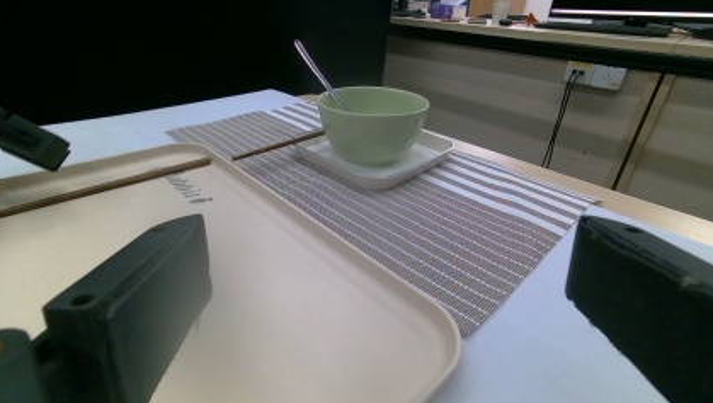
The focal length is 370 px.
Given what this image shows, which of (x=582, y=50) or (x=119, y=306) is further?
(x=582, y=50)

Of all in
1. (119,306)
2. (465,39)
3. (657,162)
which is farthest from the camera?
(465,39)

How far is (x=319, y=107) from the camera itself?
0.383 metres

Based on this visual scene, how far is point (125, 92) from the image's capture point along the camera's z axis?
765 millimetres

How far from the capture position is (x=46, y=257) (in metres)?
0.256

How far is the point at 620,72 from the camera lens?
1196 millimetres

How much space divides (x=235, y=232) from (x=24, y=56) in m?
0.654

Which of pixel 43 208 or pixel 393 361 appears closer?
pixel 393 361

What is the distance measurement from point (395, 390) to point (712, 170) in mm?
1454

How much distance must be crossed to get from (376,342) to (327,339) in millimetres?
27

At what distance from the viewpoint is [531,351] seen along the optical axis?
0.206 metres

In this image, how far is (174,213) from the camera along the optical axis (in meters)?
0.310

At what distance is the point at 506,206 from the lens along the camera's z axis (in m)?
0.348

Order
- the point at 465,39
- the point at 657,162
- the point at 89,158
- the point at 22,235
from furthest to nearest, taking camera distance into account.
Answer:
1. the point at 465,39
2. the point at 657,162
3. the point at 89,158
4. the point at 22,235

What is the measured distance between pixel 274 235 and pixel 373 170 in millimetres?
145

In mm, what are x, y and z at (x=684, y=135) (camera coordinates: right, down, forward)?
(1031, -208, 1156)

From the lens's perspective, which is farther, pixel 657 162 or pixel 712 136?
pixel 657 162

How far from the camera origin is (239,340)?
202mm

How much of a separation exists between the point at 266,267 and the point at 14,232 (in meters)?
0.203

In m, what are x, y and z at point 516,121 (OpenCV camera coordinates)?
(0.635, -0.317, 1.466)

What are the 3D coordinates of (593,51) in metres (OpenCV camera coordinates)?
(0.721, -0.456, 1.121)

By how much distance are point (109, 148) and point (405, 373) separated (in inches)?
16.65

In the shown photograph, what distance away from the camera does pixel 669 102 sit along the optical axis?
116.0cm
